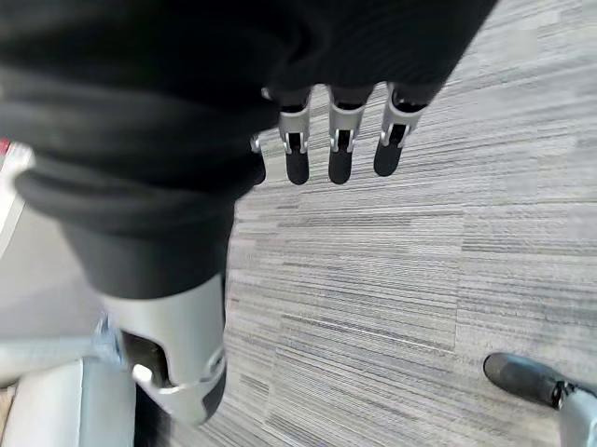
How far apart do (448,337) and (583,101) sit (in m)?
0.491

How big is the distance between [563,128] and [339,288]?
0.530 m

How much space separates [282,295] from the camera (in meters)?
0.817

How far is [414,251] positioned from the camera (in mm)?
627

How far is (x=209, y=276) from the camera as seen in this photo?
0.069 meters

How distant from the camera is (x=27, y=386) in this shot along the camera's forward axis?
83.5 centimetres

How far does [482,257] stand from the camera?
551 millimetres

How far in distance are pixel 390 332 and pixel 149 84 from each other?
67.1cm

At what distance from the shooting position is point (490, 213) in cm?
55.8

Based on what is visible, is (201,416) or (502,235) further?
(502,235)

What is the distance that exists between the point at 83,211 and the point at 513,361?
0.640 meters

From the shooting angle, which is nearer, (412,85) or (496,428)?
(412,85)

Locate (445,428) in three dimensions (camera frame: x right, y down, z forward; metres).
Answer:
(0.296, 0.351, 0.533)

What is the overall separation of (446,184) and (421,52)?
25.39 inches

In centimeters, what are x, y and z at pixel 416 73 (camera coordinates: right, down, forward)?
(2.9, -3.6, 6.3)

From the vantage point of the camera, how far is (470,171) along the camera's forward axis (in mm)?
591

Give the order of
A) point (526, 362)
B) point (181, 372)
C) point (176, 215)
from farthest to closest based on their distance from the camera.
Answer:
point (526, 362)
point (181, 372)
point (176, 215)

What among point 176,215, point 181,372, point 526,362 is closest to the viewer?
point 176,215

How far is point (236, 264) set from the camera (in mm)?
958

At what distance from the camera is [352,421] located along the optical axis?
2.083 feet

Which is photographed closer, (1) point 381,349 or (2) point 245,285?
(1) point 381,349

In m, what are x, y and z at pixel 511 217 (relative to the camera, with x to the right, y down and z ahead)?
(0.420, -0.039, 0.536)

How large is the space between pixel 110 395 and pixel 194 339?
39.33 inches
